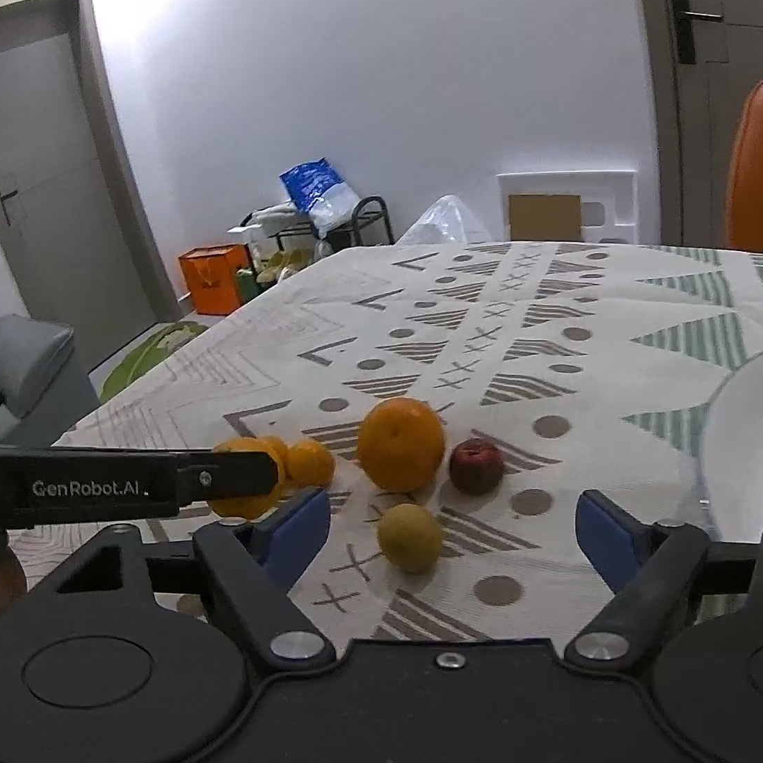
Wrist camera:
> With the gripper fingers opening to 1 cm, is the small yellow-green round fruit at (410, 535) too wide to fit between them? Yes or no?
yes
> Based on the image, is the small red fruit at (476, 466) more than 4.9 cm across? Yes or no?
no
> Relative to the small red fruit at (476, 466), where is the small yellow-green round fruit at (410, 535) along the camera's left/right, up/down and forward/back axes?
left 2.7 cm, down 2.2 cm and back 3.0 cm
